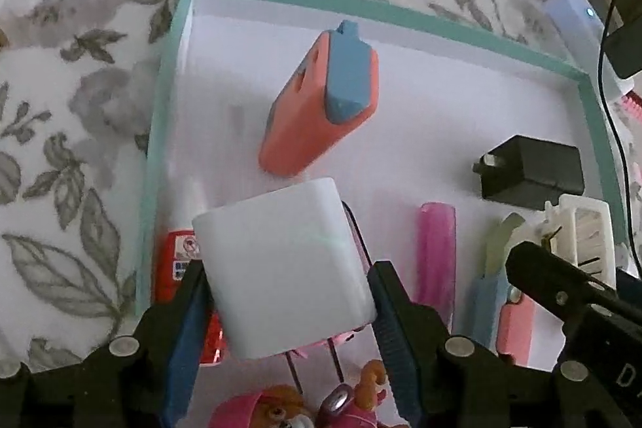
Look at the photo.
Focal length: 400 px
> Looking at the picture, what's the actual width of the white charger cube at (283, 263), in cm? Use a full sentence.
The width of the white charger cube at (283, 263) is 4.0 centimeters.
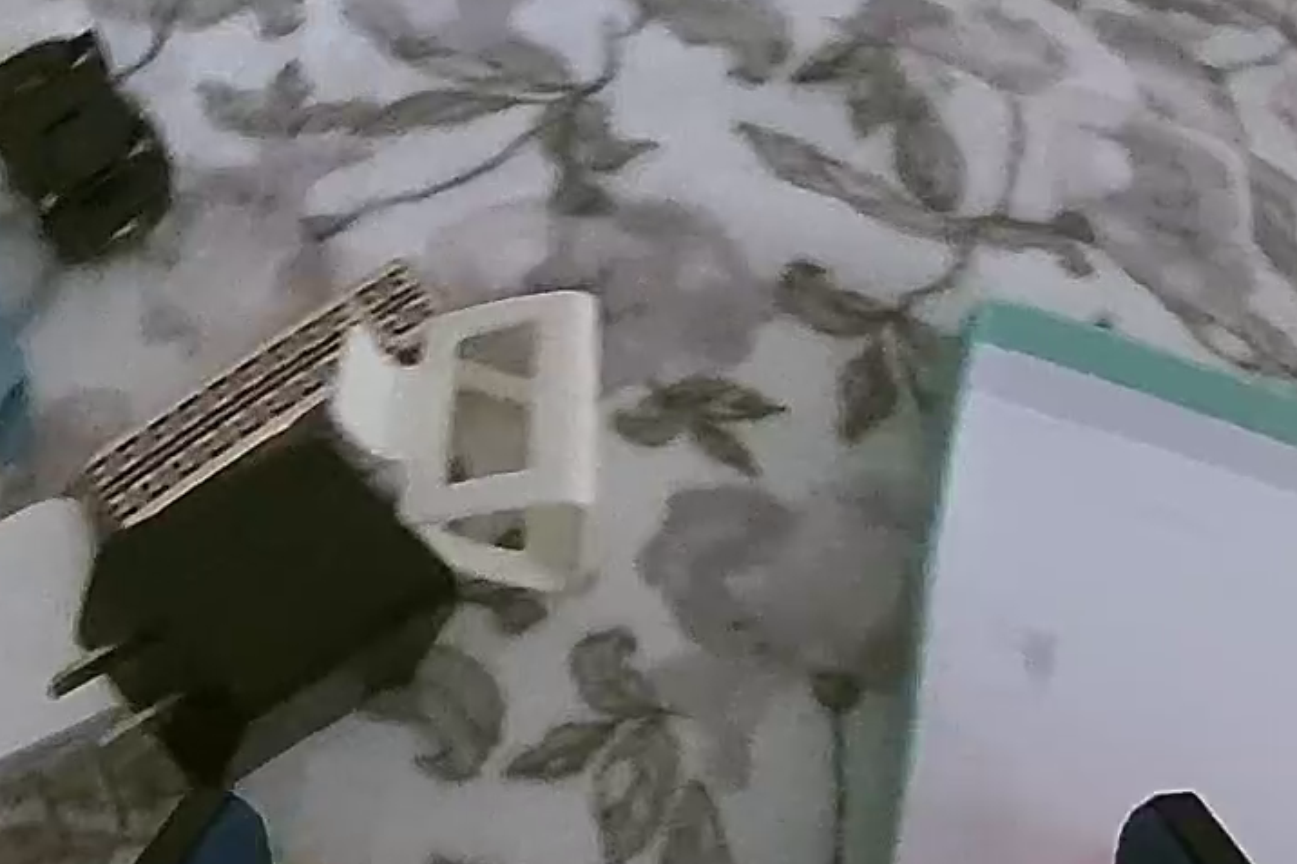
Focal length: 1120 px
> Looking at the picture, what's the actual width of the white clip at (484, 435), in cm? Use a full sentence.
The width of the white clip at (484, 435) is 4.4 centimeters.
